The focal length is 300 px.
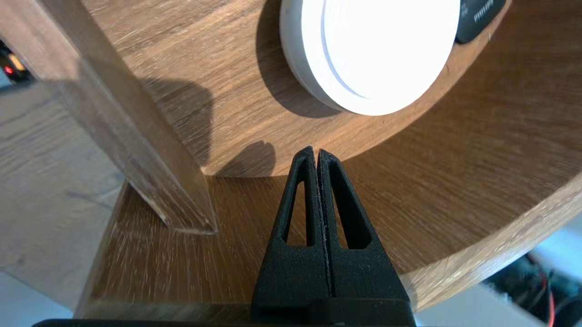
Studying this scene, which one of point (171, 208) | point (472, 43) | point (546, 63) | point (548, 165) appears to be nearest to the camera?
point (171, 208)

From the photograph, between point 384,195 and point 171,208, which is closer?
point 171,208

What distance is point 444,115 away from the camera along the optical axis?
182 millimetres

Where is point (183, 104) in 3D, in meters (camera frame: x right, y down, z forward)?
(-0.052, -0.031, 0.142)

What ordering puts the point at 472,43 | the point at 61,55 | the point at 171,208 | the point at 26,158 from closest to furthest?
the point at 61,55
the point at 171,208
the point at 472,43
the point at 26,158

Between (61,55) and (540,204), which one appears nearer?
(61,55)

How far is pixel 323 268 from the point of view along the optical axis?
78mm

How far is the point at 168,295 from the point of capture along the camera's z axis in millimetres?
76

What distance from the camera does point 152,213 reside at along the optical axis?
10.6 cm

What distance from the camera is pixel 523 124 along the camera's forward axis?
0.479 feet

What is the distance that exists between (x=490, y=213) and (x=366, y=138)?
8.3 cm

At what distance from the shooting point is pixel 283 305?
0.069 meters

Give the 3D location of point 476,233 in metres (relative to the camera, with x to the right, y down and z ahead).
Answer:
(0.072, 0.025, 0.114)

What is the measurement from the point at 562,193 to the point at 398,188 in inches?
2.48

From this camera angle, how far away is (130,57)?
12.8cm

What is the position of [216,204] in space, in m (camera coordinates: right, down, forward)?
(-0.034, 0.016, 0.133)

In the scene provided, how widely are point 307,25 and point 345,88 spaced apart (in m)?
0.028

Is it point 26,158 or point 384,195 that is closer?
point 384,195

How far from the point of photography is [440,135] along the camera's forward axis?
0.172 metres

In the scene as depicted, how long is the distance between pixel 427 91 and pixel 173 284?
18.0cm

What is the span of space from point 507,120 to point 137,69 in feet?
0.604

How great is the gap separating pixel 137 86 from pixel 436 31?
0.127m

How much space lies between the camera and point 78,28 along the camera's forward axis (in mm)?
89
